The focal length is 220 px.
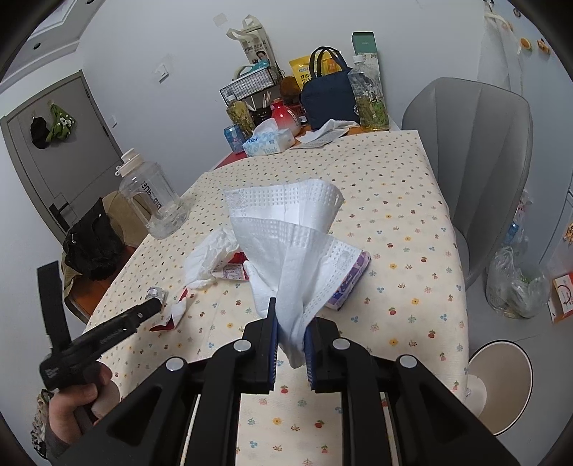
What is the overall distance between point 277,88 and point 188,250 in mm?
813

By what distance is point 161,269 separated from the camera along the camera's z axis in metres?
0.39

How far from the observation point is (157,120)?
114.7 centimetres

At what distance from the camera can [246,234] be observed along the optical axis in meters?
0.13

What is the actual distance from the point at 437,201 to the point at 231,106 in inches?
32.57

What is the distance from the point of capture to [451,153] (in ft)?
1.66

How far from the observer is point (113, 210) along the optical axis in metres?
0.62

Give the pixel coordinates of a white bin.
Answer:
(499,388)

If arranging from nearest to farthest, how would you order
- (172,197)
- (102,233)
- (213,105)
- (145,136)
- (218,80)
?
(172,197) → (102,233) → (218,80) → (213,105) → (145,136)

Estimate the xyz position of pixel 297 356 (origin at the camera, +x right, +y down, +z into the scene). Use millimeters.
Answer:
(5, 63, 101)

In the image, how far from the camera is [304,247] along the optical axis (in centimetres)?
10.3

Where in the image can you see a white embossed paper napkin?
(287, 229)

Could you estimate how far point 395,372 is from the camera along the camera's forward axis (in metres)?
0.06

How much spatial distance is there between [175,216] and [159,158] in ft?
3.90

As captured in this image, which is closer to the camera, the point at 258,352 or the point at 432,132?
the point at 258,352

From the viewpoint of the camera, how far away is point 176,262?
382 millimetres

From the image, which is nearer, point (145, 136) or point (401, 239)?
point (401, 239)

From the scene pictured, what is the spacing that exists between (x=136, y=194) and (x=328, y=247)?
48.3 cm

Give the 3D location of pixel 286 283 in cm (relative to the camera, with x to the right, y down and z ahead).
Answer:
(0.0, 2.4, 10.2)
